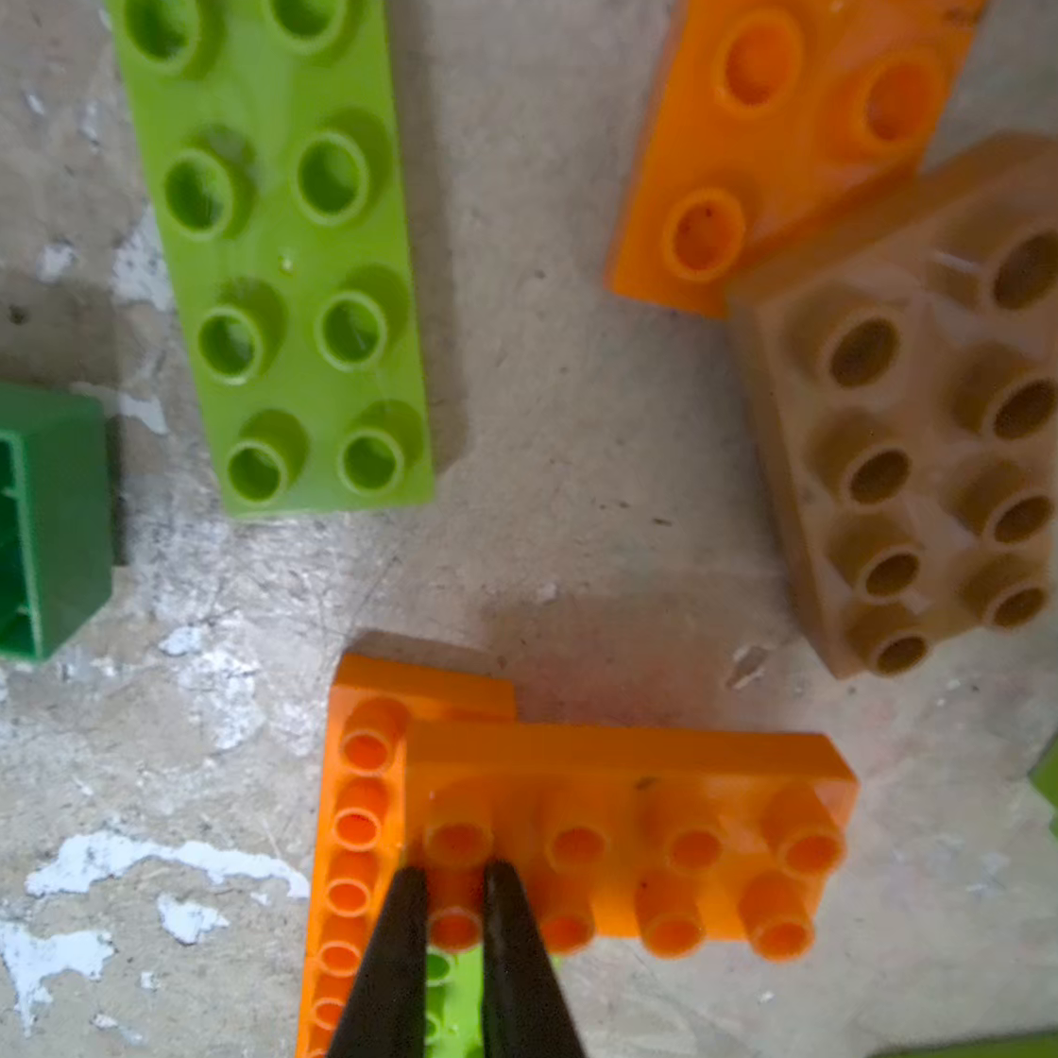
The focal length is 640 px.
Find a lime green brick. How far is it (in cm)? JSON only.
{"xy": [253, 59], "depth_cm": 7.3}
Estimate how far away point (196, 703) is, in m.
0.12
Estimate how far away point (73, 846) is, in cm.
13.6
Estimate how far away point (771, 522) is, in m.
0.10
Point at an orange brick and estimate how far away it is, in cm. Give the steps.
Pixel: (813, 66)
Opposite edges: (656, 93), (916, 164)
Size in pixels = √((916 - 656)² + (164 - 93)²) = 270 px
True size ≈ 3.1 cm
Distance = focal length × true size / size in pixels = 640 × 3.1 / 270 = 7.3 cm
